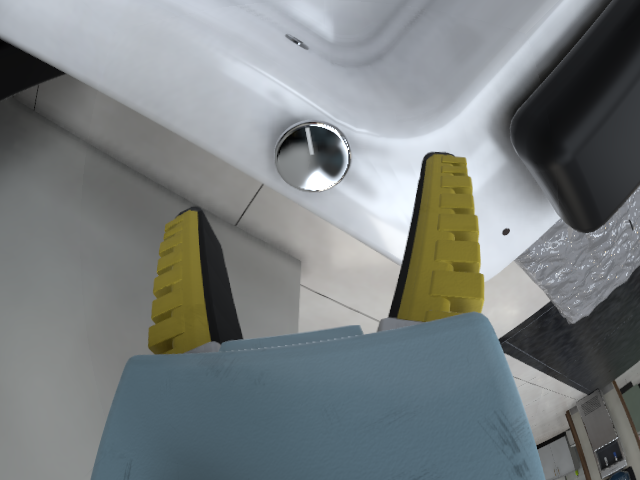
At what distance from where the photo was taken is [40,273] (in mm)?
322

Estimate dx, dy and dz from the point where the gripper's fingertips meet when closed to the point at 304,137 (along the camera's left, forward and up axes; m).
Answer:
(0.006, 0.030, 0.043)

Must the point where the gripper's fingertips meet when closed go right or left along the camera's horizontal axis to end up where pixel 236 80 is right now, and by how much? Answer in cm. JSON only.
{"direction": "left", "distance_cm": 4.7}

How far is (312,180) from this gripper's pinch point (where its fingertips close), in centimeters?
5.2

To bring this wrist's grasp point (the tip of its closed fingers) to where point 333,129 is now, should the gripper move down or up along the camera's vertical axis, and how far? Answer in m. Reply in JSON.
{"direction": "up", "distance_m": 0.047}

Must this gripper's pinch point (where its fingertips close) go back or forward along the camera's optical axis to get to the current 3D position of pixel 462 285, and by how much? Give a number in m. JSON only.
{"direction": "back", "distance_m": 0.074}

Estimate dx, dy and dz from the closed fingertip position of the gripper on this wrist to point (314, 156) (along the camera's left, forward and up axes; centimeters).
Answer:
(0.0, 3.8, 3.4)

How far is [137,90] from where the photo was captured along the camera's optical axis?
15.9 cm

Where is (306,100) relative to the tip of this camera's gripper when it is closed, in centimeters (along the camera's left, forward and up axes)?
(0.5, 3.5, 7.0)

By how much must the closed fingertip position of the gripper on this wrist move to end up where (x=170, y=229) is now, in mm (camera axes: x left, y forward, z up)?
(65, -11, -11)

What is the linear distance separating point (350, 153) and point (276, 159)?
0.146 ft

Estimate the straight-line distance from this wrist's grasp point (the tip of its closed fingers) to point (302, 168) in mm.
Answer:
51

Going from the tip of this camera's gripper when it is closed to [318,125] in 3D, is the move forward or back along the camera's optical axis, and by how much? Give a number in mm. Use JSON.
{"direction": "forward", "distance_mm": 26}

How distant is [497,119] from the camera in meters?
0.175

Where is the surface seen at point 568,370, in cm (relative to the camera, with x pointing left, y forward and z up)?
(-167.2, 144.0, -87.8)

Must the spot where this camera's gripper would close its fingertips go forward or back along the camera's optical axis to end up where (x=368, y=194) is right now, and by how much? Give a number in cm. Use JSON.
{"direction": "forward", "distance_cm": 7.4}

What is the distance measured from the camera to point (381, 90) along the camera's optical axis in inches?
9.43

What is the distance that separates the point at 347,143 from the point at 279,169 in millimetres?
44

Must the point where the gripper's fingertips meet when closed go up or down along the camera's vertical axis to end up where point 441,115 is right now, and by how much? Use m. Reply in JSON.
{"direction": "up", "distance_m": 0.067}

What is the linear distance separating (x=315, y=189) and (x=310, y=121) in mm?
44
